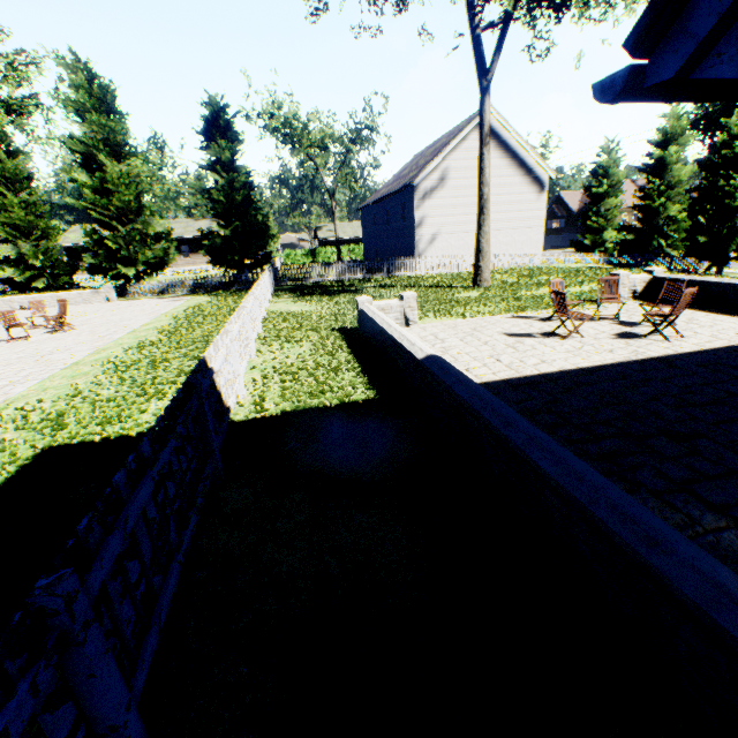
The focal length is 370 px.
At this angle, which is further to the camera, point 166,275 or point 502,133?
point 166,275

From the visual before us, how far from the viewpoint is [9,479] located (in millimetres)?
4703

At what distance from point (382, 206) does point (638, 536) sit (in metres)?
35.4

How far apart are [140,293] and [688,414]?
2858 centimetres

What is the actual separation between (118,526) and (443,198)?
90.8ft

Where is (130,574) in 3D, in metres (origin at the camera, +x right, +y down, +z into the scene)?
(-1.48, 1.28, 2.30)

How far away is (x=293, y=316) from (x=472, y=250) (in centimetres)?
1827

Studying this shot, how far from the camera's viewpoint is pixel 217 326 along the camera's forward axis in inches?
522

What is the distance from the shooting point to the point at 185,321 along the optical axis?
49.5 feet

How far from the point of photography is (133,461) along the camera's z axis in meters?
2.52

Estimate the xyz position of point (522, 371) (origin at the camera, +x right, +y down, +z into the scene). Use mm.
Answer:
(2948, 55, 7066)

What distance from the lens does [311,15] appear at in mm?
17703

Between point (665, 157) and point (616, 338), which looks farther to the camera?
point (665, 157)

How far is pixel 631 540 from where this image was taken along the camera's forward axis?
2225mm

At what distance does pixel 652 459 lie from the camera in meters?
4.23

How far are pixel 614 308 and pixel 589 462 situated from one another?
951cm

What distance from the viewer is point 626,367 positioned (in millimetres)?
6926

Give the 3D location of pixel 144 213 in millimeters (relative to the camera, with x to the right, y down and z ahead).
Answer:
(-15062, -10416, 24781)

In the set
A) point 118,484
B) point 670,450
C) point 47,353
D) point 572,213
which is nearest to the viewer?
point 118,484

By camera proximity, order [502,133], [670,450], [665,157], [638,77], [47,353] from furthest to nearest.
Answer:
[665,157] → [502,133] → [47,353] → [670,450] → [638,77]

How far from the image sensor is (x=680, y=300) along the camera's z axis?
7.89m

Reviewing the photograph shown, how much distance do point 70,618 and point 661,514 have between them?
14.5 feet

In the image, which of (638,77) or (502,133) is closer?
(638,77)
